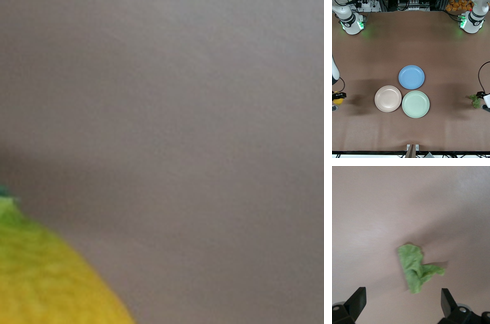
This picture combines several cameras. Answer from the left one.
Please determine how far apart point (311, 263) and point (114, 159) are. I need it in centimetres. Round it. 10 centimetres
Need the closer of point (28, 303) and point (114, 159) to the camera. point (28, 303)
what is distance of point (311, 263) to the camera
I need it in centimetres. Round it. 29 centimetres
